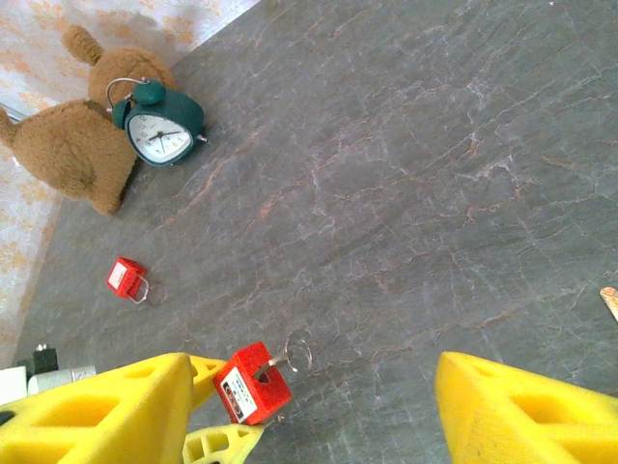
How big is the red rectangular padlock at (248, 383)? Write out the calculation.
True span ≈ 3.9 cm
Endpoints: (233, 356), (267, 417)
Apparent span = √((267 - 233)² + (417 - 356)²) = 70 px
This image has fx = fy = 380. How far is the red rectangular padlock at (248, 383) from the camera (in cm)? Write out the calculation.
Distance = focal length × true span / apparent span = 380 × 3.9 / 70 = 21.2 cm
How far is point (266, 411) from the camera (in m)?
0.206
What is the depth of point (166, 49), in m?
0.606
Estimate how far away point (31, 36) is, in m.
0.588
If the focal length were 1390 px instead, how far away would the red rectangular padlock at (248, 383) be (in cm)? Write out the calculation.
Distance = focal length × true span / apparent span = 1390 × 3.9 / 70 = 77.4 cm
